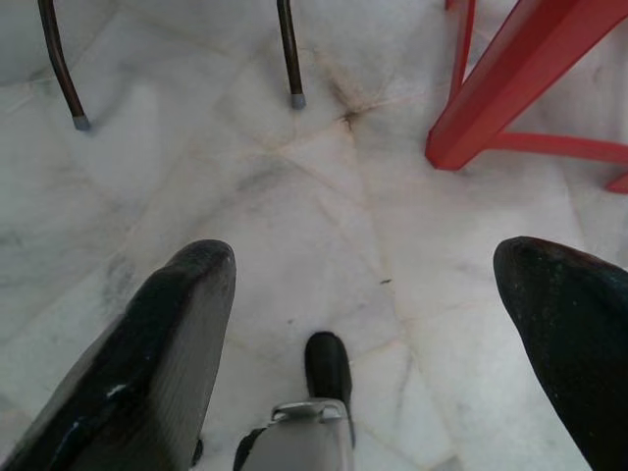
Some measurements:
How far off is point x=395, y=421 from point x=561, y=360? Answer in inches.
roughly 25.7 in
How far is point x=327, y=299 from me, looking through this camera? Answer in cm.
67.7 cm, roughly.
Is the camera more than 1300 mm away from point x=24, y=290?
no
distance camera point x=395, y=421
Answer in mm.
Depth: 651 mm.
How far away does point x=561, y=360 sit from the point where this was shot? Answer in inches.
Estimated at 3.0 in.
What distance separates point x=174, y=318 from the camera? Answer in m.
Around 0.063 m.
